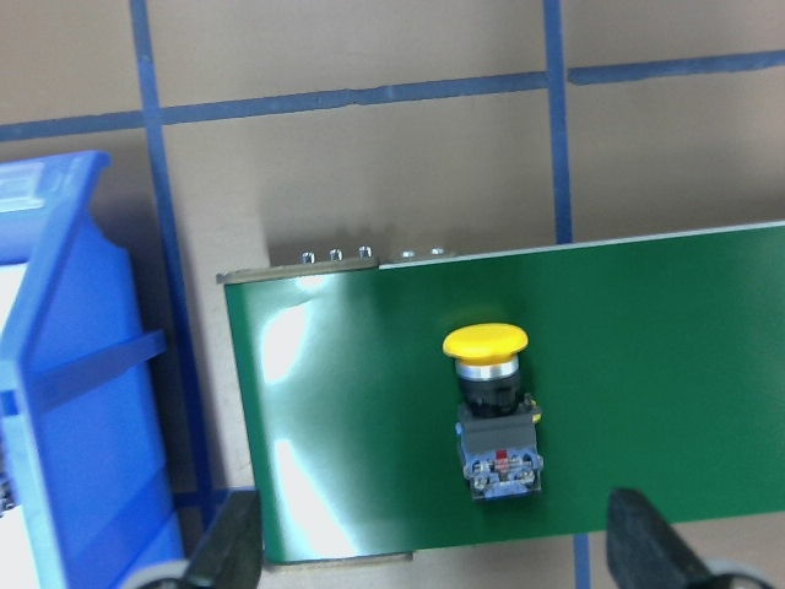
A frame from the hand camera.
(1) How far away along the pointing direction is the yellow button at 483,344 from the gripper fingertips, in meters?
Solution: 0.116 m
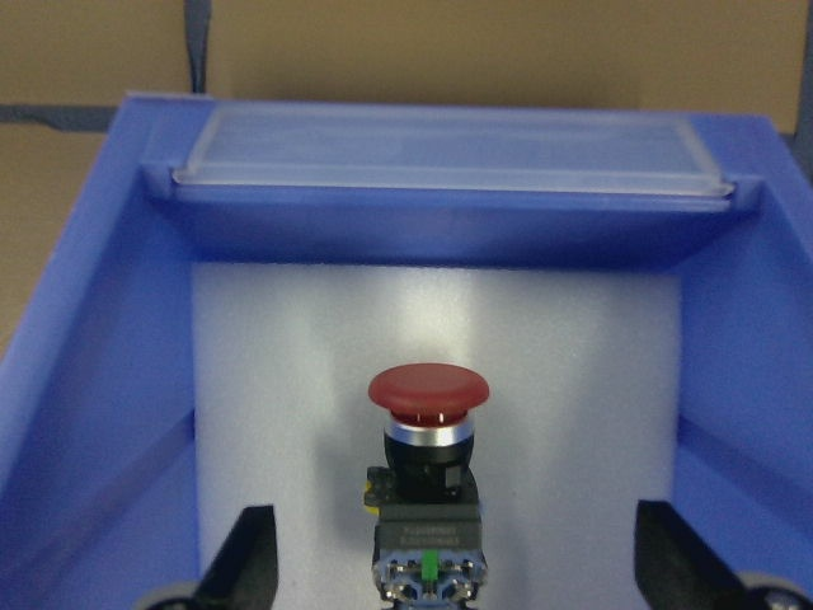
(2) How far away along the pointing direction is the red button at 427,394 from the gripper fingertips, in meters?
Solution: 0.022 m
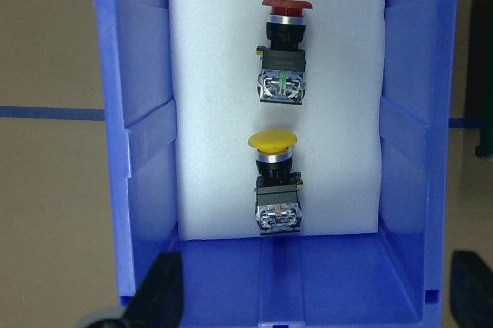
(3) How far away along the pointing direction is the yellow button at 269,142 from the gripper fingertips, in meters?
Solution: 0.188 m
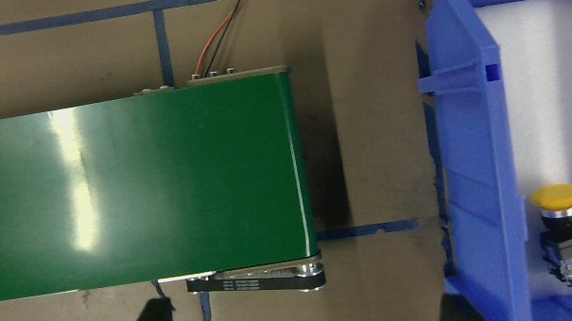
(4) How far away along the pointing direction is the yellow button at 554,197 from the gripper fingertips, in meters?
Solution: 0.212 m
